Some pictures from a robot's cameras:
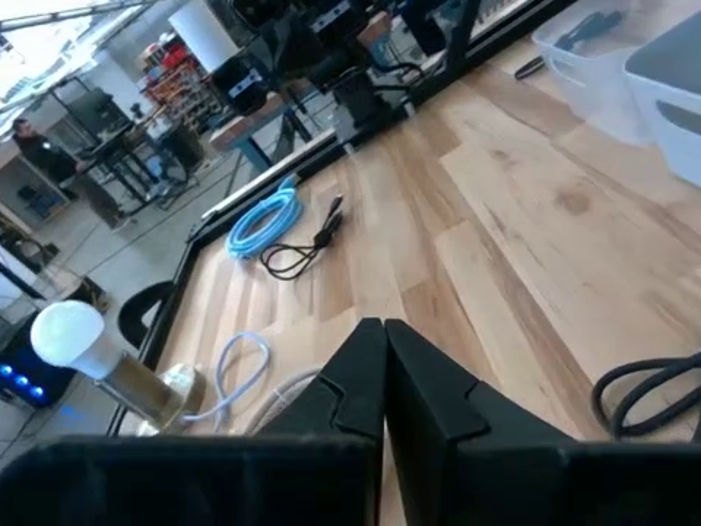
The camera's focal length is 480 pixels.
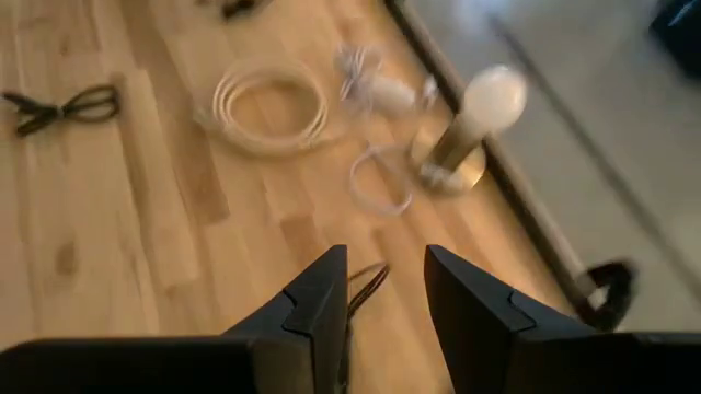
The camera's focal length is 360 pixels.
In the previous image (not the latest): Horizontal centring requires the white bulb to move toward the right.
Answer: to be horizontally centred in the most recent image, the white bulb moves left.
